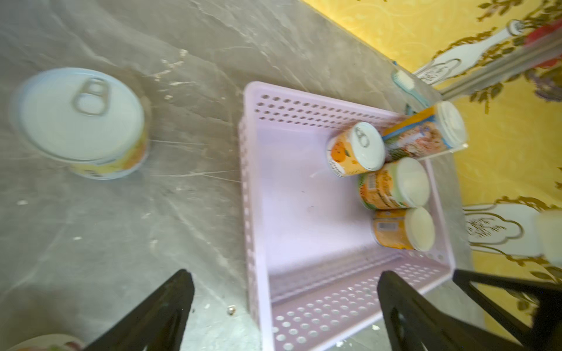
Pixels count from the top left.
Along the approach direction, how far must the gripper still advance to reach the basket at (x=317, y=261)? A rough figure will do.
=> 141 millimetres.
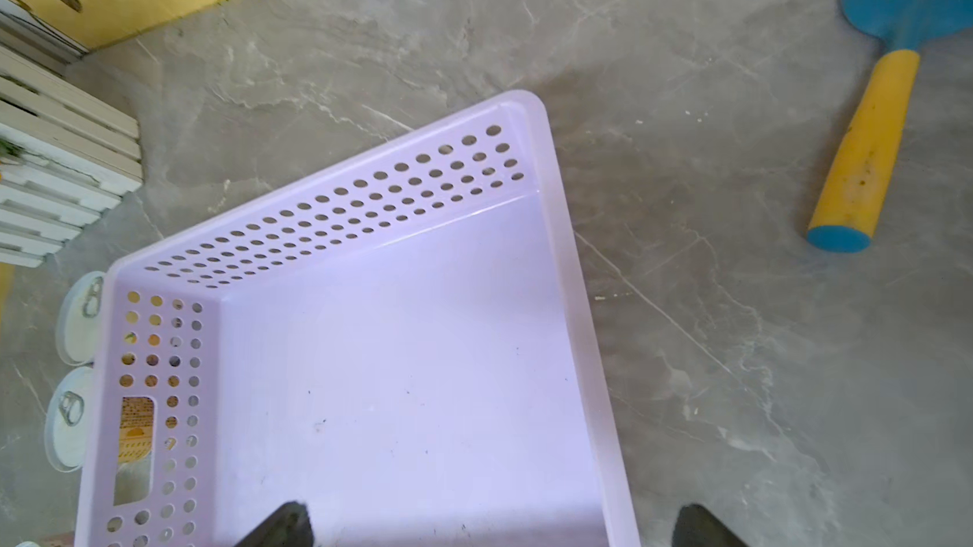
Along the approach direction, how far must the gripper still advance to reach the basket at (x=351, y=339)? A rough figure will do.
=> 199 millimetres.
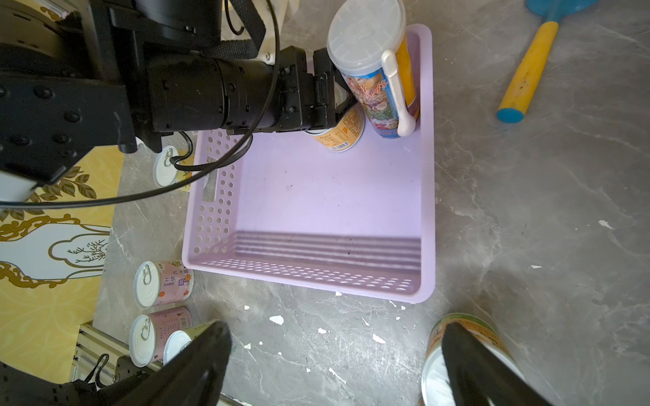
Along the approach direction, how far must the gripper still advance to reach the white lid at (x=369, y=23)? A rough figure will do.
=> 169 millimetres.
